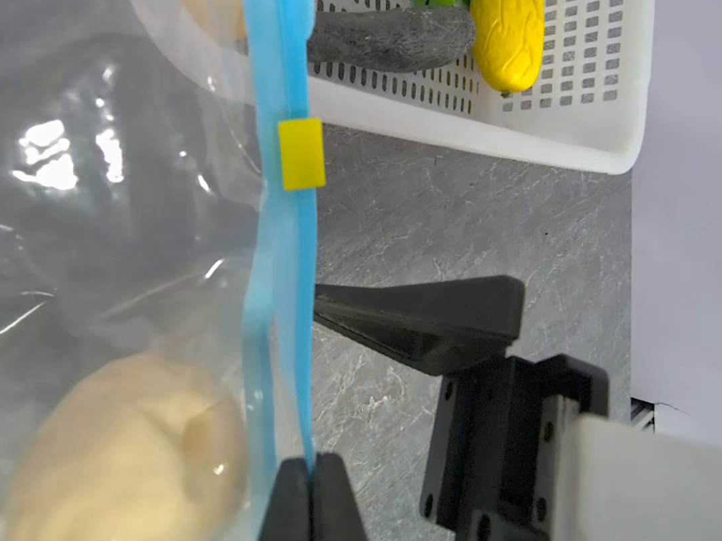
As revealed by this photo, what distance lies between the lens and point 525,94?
1.200 feet

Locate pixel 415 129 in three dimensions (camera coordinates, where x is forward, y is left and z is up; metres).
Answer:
(0.187, -0.022, 0.055)

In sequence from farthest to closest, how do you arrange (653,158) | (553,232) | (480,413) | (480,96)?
(653,158)
(553,232)
(480,96)
(480,413)

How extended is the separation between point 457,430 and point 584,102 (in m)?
0.27

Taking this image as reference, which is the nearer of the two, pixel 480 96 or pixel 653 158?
pixel 480 96

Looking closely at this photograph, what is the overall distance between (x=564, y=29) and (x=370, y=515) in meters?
0.36

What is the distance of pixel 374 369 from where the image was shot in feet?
1.10

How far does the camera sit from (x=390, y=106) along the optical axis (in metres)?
0.18

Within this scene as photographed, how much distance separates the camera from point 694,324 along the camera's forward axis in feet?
2.13

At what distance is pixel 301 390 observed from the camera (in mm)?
93

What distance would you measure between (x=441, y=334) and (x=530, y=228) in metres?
0.33

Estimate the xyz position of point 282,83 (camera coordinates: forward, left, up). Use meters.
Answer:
(0.087, 0.016, 0.035)

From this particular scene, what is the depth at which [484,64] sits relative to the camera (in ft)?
1.11

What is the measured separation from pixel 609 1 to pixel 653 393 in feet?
1.82

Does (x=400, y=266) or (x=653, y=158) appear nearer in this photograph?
(x=400, y=266)

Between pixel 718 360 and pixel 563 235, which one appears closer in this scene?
pixel 563 235

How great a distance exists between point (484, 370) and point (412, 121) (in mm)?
94

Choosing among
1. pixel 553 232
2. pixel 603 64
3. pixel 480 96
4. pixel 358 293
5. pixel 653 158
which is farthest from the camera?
pixel 653 158

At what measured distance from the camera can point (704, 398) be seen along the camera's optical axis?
671 mm

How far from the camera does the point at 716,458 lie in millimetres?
78

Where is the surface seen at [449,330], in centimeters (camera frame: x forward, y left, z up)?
(15.2, -2.7, -1.7)

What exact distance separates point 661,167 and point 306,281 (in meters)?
0.67

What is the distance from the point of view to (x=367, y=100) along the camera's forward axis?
169mm
